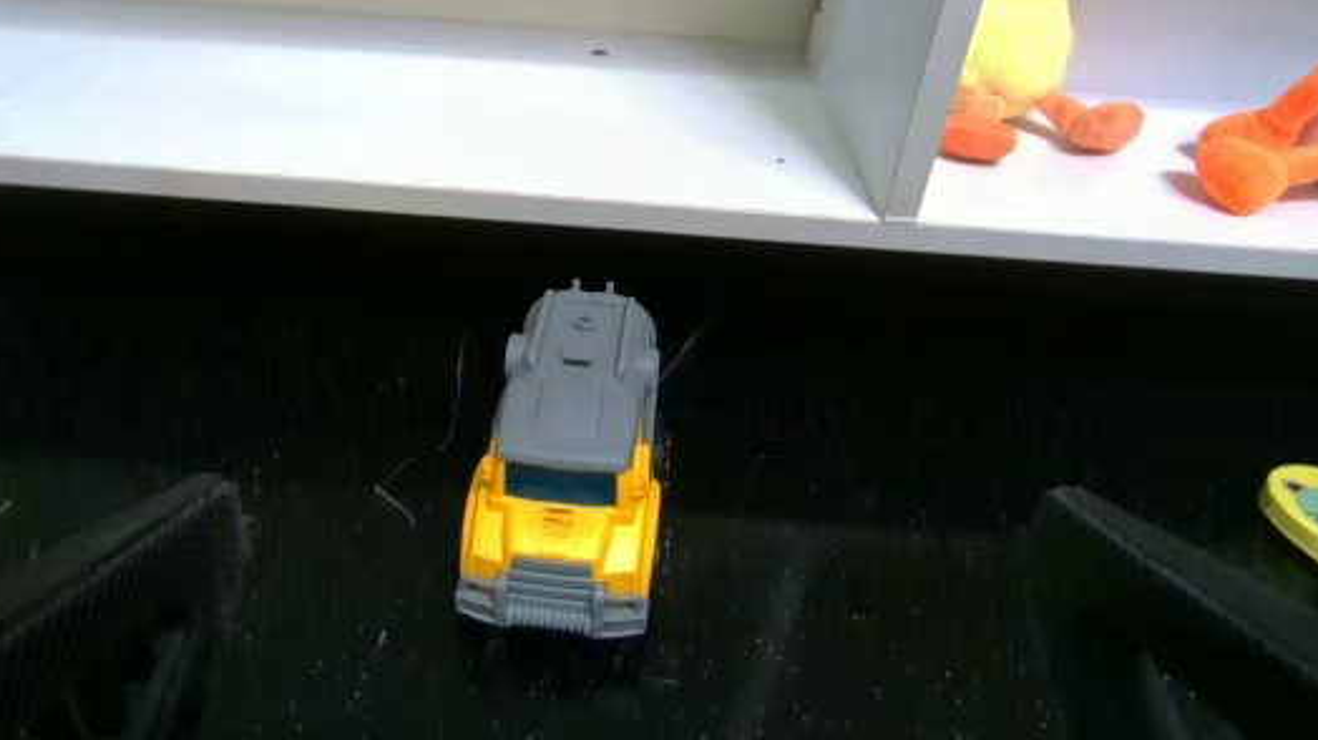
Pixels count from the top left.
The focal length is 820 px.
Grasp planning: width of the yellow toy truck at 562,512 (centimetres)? 5.3 cm
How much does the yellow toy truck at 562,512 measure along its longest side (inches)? 4.2 in
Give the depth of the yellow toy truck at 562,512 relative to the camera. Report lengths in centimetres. 23.5 cm
